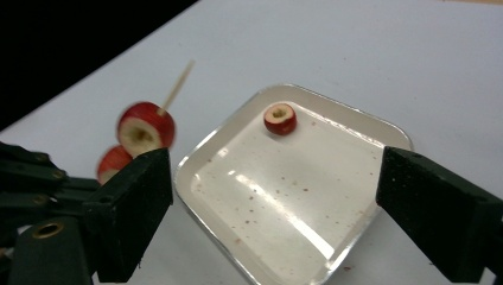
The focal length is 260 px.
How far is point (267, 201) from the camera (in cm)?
20.2
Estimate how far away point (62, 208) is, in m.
0.16
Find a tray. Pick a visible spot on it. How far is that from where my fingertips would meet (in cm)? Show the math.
Where the fingertips would meet: pixel (271, 157), depth ≈ 11.2 cm
Tray: pixel (277, 192), depth ≈ 20.4 cm
Ahead = object depth - fingertip depth = 20.4 - 11.2 = 9.2 cm
Right of the fingertips ≈ 1.2 cm
Down from the fingertips ≈ 3.4 cm
Straight-line distance = √(ahead² + right² + down²) = √(9.2² + 1.2² + 3.4²) = 9.9 cm
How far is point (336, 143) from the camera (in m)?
0.22
